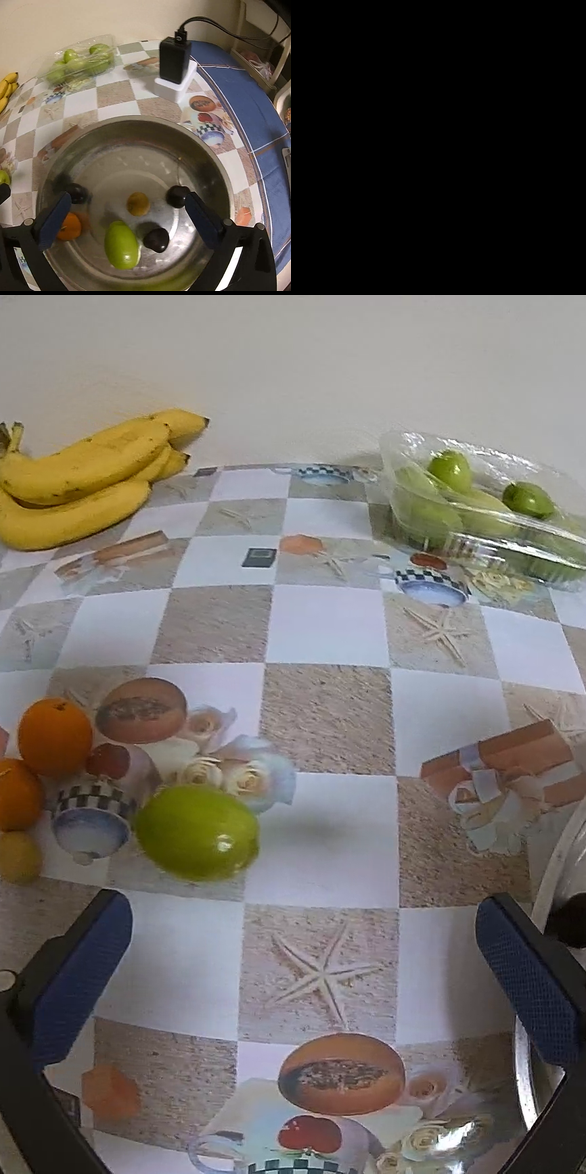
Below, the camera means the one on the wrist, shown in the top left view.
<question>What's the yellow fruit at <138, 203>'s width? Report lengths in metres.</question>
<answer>0.026m</answer>
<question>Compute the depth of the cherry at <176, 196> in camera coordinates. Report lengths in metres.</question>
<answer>0.138m</answer>
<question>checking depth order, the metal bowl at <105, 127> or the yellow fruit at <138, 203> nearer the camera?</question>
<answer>the yellow fruit</answer>
